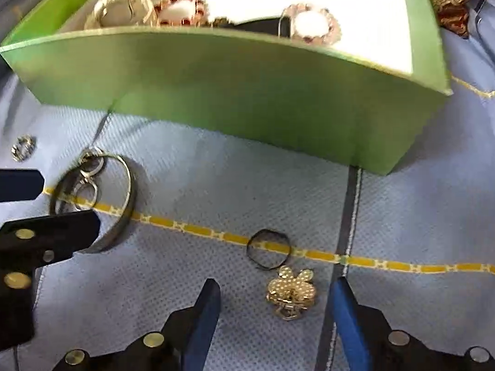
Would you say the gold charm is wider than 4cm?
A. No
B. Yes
A. No
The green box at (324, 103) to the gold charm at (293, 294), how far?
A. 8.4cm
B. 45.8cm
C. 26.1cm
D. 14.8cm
A. 8.4cm
